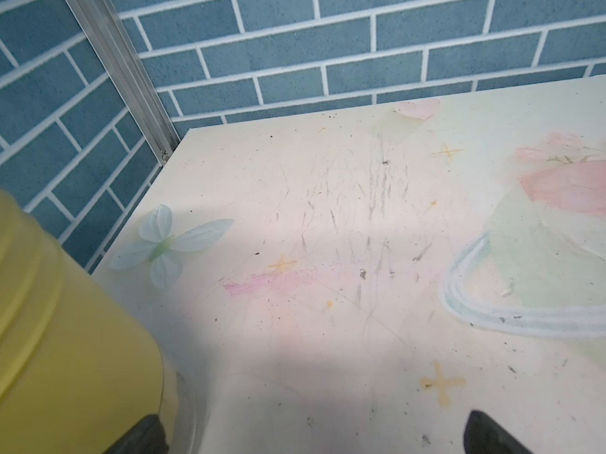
**Along the viewing direction, how far away is the point at (421, 374) in meters?**
0.168

**Please report the distance between the lens and the point at (506, 12). (in meters)**
0.328

**What depth would a depth sensor at the camera report for the point at (28, 126) in meters?**
0.319

**Please verify whether the lens is less than 0.13 m from the point at (599, 207). Write 1 for yes and 0 for no.**
0

**At what distance from the camera does the point at (324, 203) appear in meters?**
0.283

**Compute the depth of the point at (165, 239) in camera coordinates. (in meters)**
0.294

**what depth is the point at (0, 36) at
(in meters)**
0.303

